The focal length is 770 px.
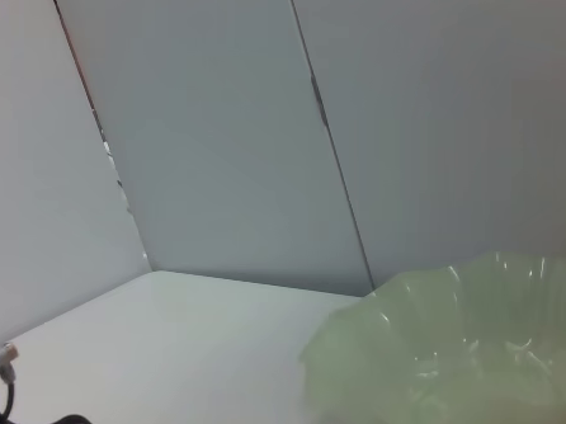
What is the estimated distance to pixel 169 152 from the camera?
907 millimetres

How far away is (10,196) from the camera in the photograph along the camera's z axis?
0.924 metres

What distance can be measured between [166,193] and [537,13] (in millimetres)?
542

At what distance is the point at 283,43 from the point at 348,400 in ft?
1.202

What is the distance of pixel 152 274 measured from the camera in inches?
40.21

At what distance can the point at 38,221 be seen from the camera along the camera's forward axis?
94.8 centimetres

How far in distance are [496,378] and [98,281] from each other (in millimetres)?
613

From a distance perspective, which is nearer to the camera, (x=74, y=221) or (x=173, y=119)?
(x=173, y=119)

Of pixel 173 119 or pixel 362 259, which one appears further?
pixel 173 119

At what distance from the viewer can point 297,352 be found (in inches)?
25.89

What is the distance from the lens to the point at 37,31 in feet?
3.068

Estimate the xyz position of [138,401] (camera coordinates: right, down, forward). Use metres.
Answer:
(-0.122, 0.160, 0.658)

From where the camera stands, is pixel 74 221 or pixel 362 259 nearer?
pixel 362 259

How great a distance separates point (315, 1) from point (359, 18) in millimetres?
49

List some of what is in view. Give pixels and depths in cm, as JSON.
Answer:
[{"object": "pale green fruit plate", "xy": [471, 363], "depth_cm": 54.7}]

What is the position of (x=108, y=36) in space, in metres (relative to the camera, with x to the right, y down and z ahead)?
(-0.206, -0.208, 0.902)

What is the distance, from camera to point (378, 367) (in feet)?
1.754

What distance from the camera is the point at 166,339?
2.542 feet
